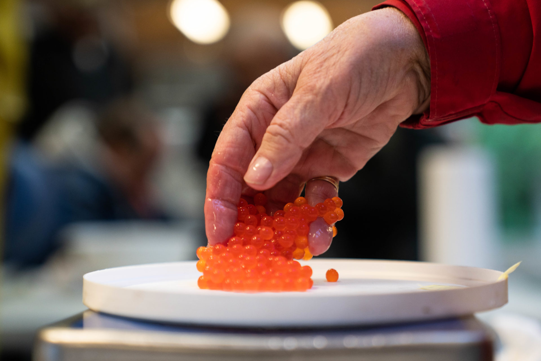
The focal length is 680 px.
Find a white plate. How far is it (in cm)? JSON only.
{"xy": [306, 307], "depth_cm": 31.9}
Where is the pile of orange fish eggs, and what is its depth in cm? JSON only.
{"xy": [266, 247], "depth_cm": 43.0}
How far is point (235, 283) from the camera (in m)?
0.387
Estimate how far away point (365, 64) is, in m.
0.419
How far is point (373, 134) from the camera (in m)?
0.498
